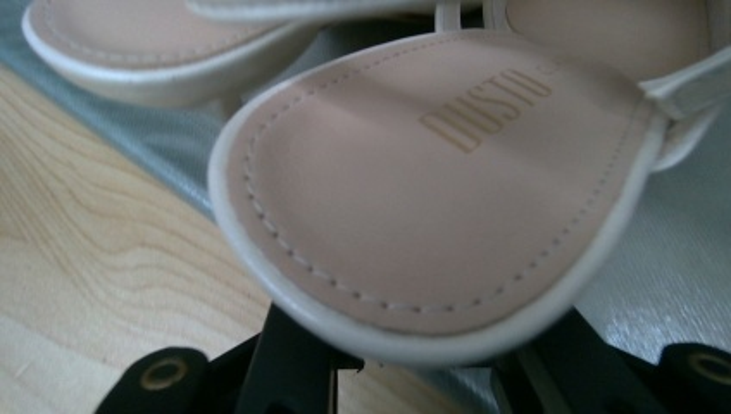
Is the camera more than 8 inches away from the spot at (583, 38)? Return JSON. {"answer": false}
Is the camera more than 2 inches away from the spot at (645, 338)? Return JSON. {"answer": true}
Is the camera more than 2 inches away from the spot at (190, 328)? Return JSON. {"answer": true}
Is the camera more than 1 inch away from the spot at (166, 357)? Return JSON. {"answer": true}
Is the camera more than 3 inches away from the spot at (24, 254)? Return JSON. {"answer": true}
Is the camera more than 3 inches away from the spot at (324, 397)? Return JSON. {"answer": false}
